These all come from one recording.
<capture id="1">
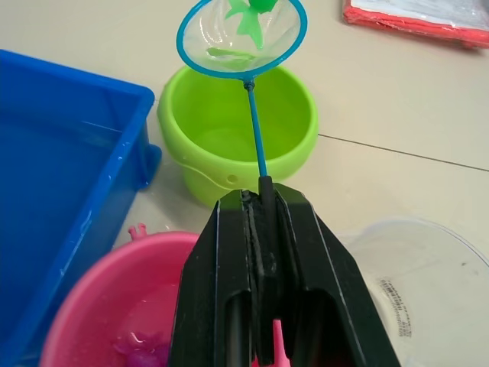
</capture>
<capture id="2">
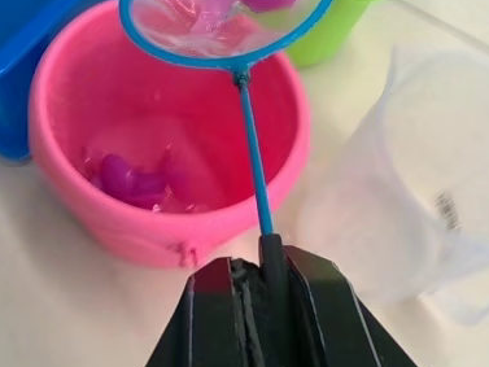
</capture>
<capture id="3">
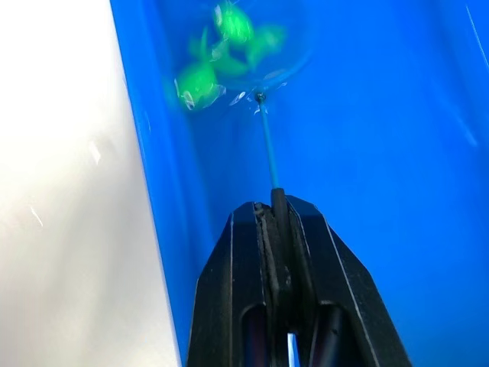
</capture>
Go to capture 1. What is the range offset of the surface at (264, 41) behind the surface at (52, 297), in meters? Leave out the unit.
0.033
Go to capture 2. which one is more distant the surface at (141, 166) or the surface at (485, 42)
surface at (485, 42)
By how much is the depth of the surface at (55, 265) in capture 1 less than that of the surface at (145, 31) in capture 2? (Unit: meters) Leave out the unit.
0.036
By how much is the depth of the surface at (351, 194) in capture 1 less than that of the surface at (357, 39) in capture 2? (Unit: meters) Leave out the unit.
0.081
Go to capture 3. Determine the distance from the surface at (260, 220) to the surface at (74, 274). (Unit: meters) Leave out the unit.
0.125
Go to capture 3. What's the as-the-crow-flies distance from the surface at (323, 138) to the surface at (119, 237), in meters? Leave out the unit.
0.122
